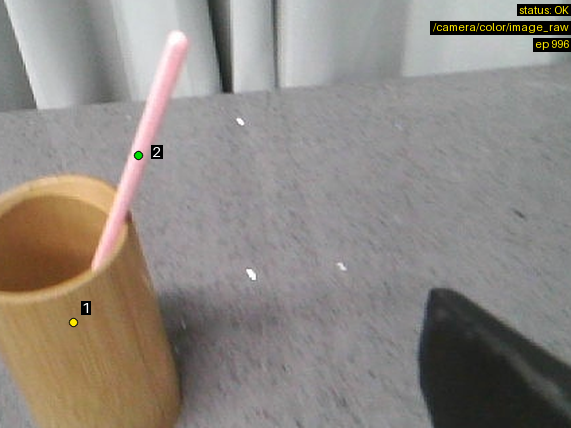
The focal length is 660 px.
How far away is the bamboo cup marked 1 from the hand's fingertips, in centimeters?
About 16.9 cm
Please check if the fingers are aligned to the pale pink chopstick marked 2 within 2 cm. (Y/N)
N
